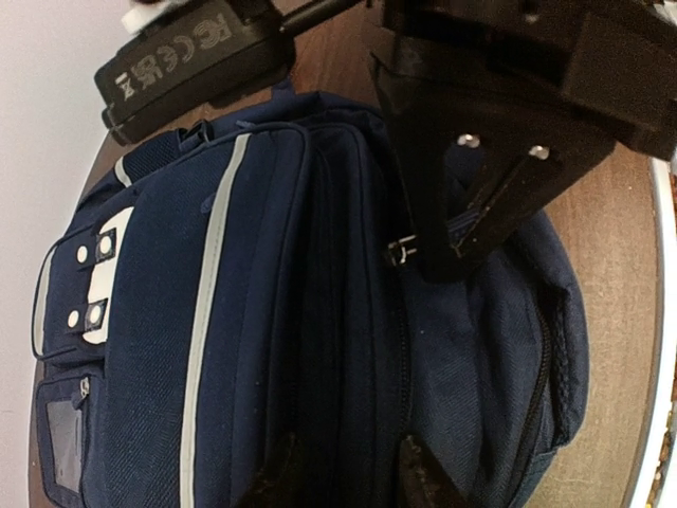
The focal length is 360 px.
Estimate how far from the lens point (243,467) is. 10.7 centimeters
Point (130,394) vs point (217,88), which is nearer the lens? point (217,88)
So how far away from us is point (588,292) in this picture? 16.0 centimeters
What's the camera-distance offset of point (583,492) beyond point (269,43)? 6.7 centimeters
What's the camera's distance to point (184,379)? 14.6 centimeters
